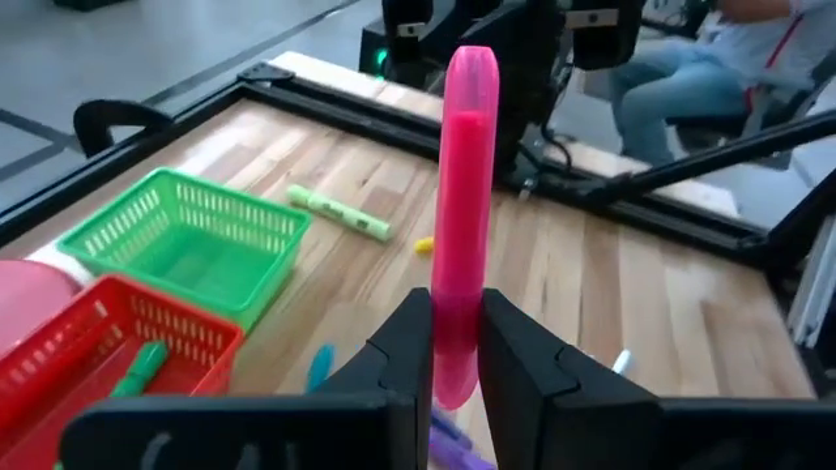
### Looking at a see-through print of this image from behind, is the pink marker located at x=466, y=196 to the left or right of the green marker located at x=137, y=370?
Left

### Compared with the pink marker located at x=466, y=196, does the green marker located at x=137, y=370 have more room between it and the photo's top edge?
Yes

### If someone named the wrong side of the pink marker located at x=466, y=196 for the green marker located at x=137, y=370 from the camera's view, which side would a correction say: right or left?
Left

### Which statement about distance from the camera is false: the pink marker located at x=466, y=196 is nearer or the green marker located at x=137, y=370 is nearer?
The green marker is nearer

